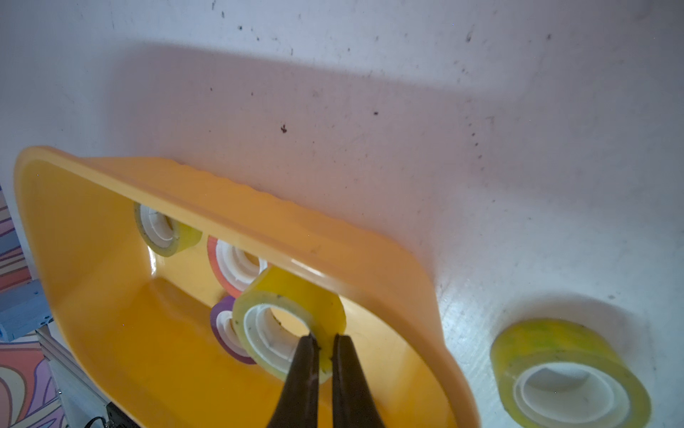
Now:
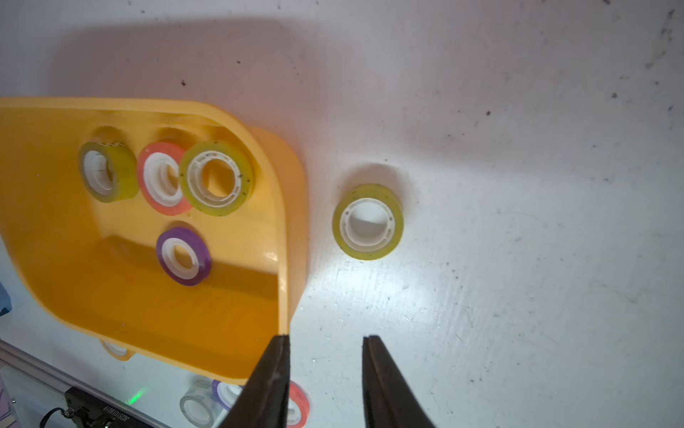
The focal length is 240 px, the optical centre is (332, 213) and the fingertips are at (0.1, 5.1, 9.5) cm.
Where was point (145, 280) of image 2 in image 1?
[191, 334]
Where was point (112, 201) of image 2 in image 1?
[168, 256]
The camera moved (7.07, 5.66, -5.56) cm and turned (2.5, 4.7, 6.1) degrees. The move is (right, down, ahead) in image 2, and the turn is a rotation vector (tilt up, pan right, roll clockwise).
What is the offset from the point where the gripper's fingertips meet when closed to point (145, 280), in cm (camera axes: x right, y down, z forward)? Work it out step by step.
Same point in image 1: (191, 334)
Lens distortion: small
With the camera's turn undone = (191, 334) rotated by (-2.5, -4.7, -6.1) degrees = (175, 371)
Parallax in y = 371 - 280 = 91 px
Pixels from centre = 371 - 213 = 158 px
Depth = (focal length * move down - pixels from centre * move ahead) / parallax = (240 * 5.66 - 158 * (-5.56)) / 91 = (1358.4 - (-878.48)) / 91 = 2236.88 / 91 = 24.6 cm
Right of the camera ~ -19.3 cm
Down from the camera ~ 6.4 cm
From the fingertips = (right, down, depth) - fingertips = (-19.3, 6.4, 24.6) - (0.1, 5.1, 9.5) = (-19.4, 1.3, 15.1) cm
Between the fingers? no
